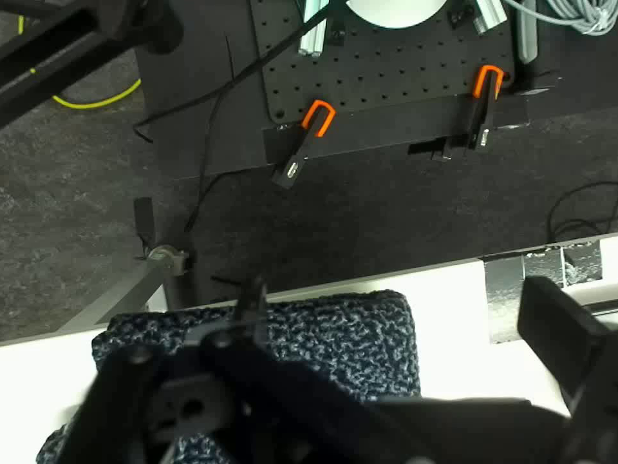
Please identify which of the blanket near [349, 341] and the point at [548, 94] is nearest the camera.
The blanket near [349, 341] is closer.
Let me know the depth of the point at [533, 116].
Roughly 22.7 inches from the viewpoint.
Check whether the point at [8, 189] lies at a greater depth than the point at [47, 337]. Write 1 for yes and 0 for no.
1
